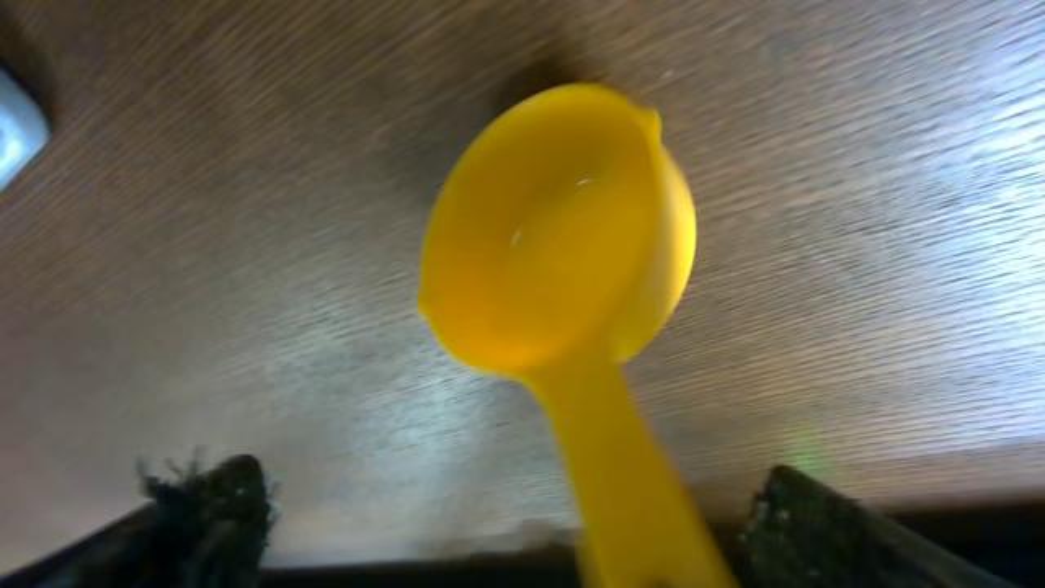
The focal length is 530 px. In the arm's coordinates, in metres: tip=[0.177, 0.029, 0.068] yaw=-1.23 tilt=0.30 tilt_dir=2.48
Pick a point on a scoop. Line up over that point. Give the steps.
Scoop: pixel (578, 144)
Going straight down, the gripper lands at: (587, 265)
Error right in the image ≈ -0.002 m
Error up in the image ≈ 0.042 m
Image right, in the arm's axes = (cos(yaw), sin(yaw)) = (cos(-1.23), sin(-1.23)) = (0.334, -0.942)
Image up, in the arm's axes = (-sin(yaw), cos(yaw)) = (0.942, 0.334)
Move = error right × image right + error up × image up = -0.002 × (0.334, -0.942) + 0.042 × (0.942, 0.334) = (0.039, 0.016) m
New position = tip + move = (0.177, 0.029) + (0.039, 0.016) = (0.216, 0.045) m
Length of the move = √(0.039² + 0.016²) = 0.042 m
Lined up before moving (within 0.02 m)? 0.042 ≥ 0.02, so no
